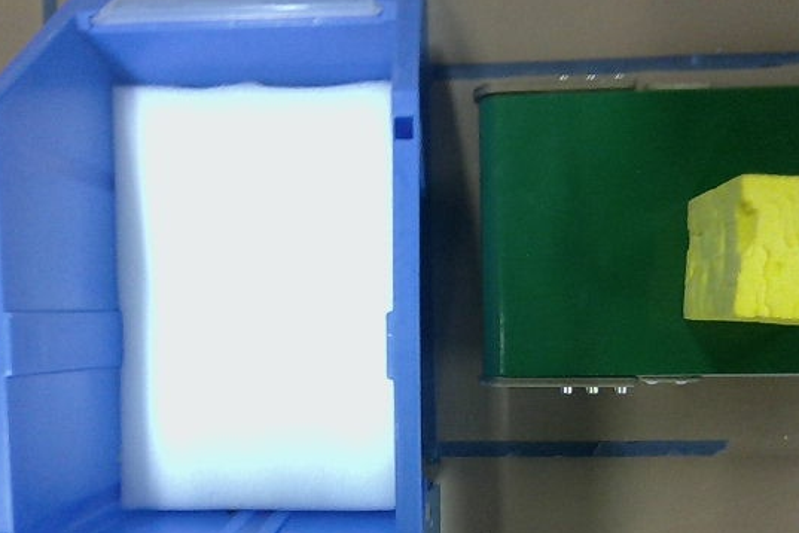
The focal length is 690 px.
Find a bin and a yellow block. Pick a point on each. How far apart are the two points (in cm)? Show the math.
Bin: at (42, 353), depth: about 34.1 cm
Yellow block: at (777, 247), depth: about 29.7 cm
Difference in the image plane: about 34.3 cm
Depth difference = 34.1 - 29.7 = 4.4 cm
Straight-line distance = sqrt(difference in the image plane^2 + depth difference^2) = sqrt(34.3^2 + 4.4^2) = 34.6 cm
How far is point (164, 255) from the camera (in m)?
0.414
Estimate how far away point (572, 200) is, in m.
0.353
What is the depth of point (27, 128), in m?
0.338
